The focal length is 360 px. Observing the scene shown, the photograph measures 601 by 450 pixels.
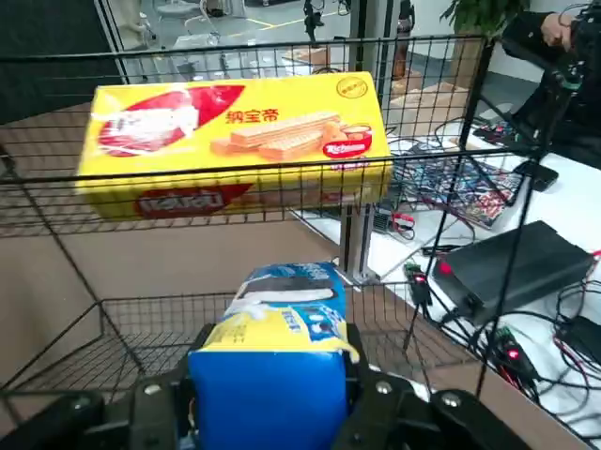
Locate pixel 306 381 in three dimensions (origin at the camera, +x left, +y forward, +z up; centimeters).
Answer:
(-0.1, 11.2, -4.7)

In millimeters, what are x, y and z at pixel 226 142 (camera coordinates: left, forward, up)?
(50, 237, 57)

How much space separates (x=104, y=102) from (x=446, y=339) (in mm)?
550

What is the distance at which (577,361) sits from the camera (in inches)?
20.70

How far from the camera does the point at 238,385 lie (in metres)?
0.112

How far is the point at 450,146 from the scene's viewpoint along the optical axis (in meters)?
1.012

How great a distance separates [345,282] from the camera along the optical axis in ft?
2.166

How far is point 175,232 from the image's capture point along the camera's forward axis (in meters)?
0.779

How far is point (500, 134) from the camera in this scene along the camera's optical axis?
1035 millimetres

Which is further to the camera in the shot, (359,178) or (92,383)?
(92,383)

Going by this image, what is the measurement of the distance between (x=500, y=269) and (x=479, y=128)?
62.3 cm

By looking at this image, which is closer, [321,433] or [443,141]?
[321,433]

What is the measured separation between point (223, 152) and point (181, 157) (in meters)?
0.027

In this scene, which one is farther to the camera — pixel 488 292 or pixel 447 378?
pixel 488 292

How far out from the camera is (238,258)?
715 millimetres

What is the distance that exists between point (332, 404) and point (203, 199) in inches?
6.34

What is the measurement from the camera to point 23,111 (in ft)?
4.139
